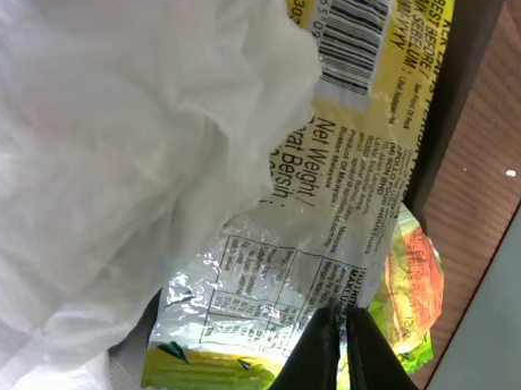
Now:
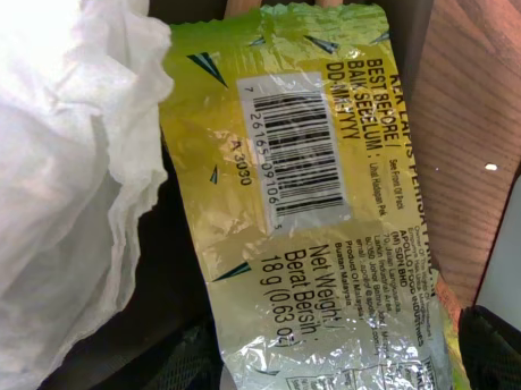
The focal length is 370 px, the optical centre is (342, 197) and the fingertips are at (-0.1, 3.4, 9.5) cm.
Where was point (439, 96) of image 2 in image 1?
[478, 102]
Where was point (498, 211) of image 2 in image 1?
[509, 214]
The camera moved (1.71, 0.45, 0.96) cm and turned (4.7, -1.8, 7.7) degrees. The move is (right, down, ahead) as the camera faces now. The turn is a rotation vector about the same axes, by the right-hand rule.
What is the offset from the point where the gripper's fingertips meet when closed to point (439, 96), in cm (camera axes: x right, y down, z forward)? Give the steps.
Match in image 1: (478, 102)
Lens distortion: small
Without the rotation = (478, 102) rotated by (-4.7, 1.8, -7.7) degrees = (477, 115)
Shift in x = 477 - 439 = 38 px
Pixels from centre = 477 - 342 = 135 px
Depth = (focal length · move right - pixels from centre · move ahead) / shift = (370 · 1.71 - 135 · 0.96) / 38 = (632.7 - 129.6) / 38 = 503.1 / 38 = 13.2 cm
Right of the camera = (x - centre x) · depth / focal length = (439 - 342) · 13.2 / 370 = 3.5 cm
Down from the camera = (y - centre y) · depth / focal length = (96 - 197) · 13.2 / 370 = -3.6 cm
Offset = (right, down, depth) - fingertips = (3.5, -3.6, 13.2) - (-0.1, 3.4, 9.5) = (3.6, -7.0, 3.7) cm
Is that point where the fingertips would close? no
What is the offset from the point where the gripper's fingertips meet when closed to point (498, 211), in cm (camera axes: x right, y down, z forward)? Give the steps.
Match in image 1: (509, 214)
Lens distortion: small
Without the rotation = (509, 214) rotated by (-4.7, 1.8, -7.7) degrees = (527, 221)
Shift in x = 527 - 498 = 29 px
Pixels from centre = 527 - 342 = 185 px
Depth = (focal length · move right - pixels from centre · move ahead) / shift = (370 · 1.71 - 185 · 0.96) / 29 = (632.7 - 177.6) / 29 = 455.1 / 29 = 15.7 cm
Right of the camera = (x - centre x) · depth / focal length = (498 - 342) · 15.7 / 370 = 6.6 cm
Down from the camera = (y - centre y) · depth / focal length = (211 - 197) · 15.7 / 370 = 0.6 cm
Offset = (right, down, depth) - fingertips = (6.6, 0.6, 15.7) - (-0.1, 3.4, 9.5) = (6.7, -2.8, 6.2) cm
Is that point where the fingertips would close? no
